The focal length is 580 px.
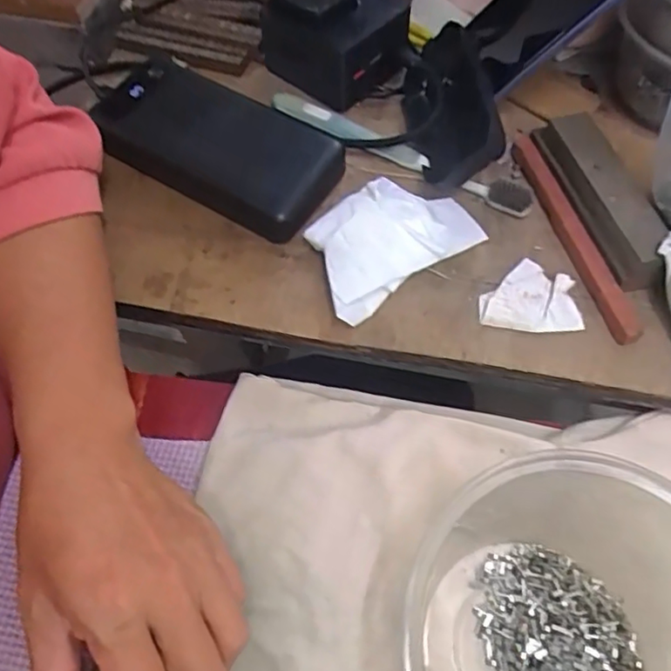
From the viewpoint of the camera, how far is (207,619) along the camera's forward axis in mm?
232

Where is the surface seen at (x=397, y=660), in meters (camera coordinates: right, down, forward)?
(0.028, 0.146, 0.262)

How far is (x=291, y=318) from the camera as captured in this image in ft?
1.040

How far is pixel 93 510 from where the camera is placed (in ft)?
0.763

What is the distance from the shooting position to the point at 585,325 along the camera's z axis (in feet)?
1.039

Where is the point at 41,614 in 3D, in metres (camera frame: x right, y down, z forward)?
(-0.116, 0.111, 0.231)

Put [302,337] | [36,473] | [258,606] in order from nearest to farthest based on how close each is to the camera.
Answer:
[36,473] < [258,606] < [302,337]

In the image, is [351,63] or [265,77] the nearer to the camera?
[351,63]

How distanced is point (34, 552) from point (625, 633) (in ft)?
0.862

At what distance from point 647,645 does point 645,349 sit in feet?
0.476

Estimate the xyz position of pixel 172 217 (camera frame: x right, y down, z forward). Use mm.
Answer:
(-101, -73, 360)

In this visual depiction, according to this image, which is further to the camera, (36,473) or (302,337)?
(302,337)

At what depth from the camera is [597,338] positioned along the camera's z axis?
1.033 feet

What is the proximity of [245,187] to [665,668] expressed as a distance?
0.324 metres

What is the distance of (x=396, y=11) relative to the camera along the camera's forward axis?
0.365 m

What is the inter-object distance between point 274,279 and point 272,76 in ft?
0.585

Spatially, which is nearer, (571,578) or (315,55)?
(571,578)

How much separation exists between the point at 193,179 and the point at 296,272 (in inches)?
3.38

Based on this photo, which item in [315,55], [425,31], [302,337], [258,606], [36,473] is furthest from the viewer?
[425,31]

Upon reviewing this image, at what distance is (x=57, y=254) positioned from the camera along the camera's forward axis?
29.2cm

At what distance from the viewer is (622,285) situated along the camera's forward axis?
1.042 feet

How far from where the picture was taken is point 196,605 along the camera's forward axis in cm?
23.1

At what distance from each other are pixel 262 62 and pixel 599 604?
395 mm
